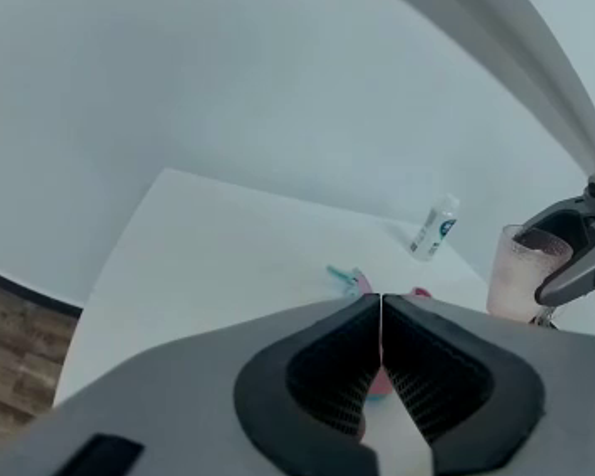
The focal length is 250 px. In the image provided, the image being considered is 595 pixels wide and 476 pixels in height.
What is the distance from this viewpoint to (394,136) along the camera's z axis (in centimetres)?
59.9

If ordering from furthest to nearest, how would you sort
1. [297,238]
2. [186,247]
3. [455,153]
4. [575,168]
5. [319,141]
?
[575,168]
[455,153]
[319,141]
[297,238]
[186,247]

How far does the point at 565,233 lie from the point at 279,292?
39.0 cm

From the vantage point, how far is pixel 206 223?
0.458m

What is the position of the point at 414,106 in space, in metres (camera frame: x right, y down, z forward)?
(0.295, -0.342, 0.549)

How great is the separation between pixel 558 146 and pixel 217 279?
53.55 inches

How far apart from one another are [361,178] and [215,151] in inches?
14.86

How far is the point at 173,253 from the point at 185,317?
0.107 meters

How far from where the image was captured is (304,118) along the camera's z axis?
21.66 inches

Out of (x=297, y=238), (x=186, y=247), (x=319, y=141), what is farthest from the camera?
(x=319, y=141)

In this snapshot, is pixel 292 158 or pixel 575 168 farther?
pixel 575 168

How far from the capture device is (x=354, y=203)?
71.2 cm

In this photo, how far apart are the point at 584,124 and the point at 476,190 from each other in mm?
723

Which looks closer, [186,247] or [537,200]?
[186,247]

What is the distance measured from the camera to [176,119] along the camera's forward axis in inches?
20.81

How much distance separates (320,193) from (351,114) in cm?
22.5

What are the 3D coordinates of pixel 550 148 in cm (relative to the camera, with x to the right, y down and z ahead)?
(107.0, -33.7, 68.3)

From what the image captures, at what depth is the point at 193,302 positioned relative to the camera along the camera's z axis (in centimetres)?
33.2

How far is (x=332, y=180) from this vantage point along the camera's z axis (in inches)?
25.92

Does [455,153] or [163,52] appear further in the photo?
[455,153]

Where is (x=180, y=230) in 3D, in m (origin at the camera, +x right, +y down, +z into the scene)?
(-0.189, -0.007, 0.421)

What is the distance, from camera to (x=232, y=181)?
2.061 feet

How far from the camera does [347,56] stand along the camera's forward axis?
467 mm
